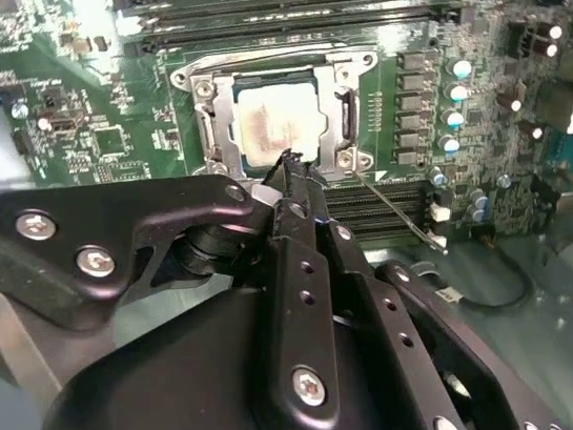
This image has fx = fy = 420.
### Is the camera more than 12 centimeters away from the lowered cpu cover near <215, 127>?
yes

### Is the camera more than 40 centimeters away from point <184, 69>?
no

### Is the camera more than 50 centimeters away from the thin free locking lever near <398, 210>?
no

